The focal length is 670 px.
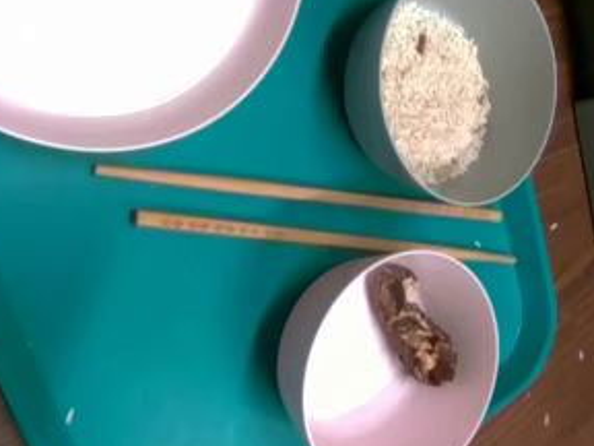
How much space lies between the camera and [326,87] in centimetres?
33.7

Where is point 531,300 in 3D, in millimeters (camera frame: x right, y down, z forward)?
(147, 48, 420)

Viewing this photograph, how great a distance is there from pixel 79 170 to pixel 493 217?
23.8 centimetres

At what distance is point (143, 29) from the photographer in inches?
11.32

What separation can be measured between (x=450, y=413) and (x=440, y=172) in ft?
0.419

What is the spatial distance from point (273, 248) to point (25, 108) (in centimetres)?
13.0

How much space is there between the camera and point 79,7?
0.274m

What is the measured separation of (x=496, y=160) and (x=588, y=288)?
0.517 feet

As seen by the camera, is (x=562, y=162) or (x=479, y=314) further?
(x=562, y=162)

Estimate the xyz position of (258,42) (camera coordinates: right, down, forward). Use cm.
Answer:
(-1.7, -8.2, 30.5)

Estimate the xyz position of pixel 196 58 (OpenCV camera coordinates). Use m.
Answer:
(-0.045, -0.074, 0.300)

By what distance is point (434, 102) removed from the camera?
0.353 m

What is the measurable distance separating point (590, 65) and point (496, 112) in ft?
0.323

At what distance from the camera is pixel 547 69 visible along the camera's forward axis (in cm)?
35.2

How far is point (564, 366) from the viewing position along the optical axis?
0.456 metres

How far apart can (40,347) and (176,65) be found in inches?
5.29

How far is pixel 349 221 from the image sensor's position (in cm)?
35.1

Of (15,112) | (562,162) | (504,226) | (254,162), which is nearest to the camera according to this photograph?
(15,112)

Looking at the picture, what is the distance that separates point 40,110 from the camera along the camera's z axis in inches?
10.50

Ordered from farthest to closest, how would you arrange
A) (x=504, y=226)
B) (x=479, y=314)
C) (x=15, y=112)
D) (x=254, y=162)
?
(x=504, y=226)
(x=479, y=314)
(x=254, y=162)
(x=15, y=112)

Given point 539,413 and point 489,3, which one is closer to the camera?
point 489,3

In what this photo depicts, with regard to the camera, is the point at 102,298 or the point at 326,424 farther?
the point at 326,424

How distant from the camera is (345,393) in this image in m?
0.357
